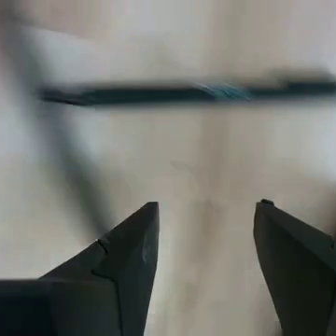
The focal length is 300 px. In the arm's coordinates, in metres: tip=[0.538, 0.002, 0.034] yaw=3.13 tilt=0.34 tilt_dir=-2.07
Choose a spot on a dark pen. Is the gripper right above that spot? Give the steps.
Dark pen: pixel (194, 92)
Spot straight below the gripper: (191, 200)
Error right in the picture ≈ 0.001 m
Error up in the picture ≈ 0.053 m
Picture right, in the arm's axes = (cos(yaw), sin(yaw)) = (cos(3.13), sin(3.13)) = (-1.000, 0.012)
Picture up, in the arm's axes = (-sin(yaw), cos(yaw)) = (-0.012, -1.000)
Move = error right * picture right + error up * picture up = 0.001 * (-1.000, 0.012) + 0.053 * (-0.012, -1.000) = (-0.002, -0.053) m
Target = tip + move = (0.538, 0.002) + (-0.002, -0.053) = (0.536, -0.051) m
Distance to move = sqrt((-0.002)^2 + (-0.053)^2) = 0.053 m
Lined up (within 0.02 m)? 0.053 >= 0.02, so no
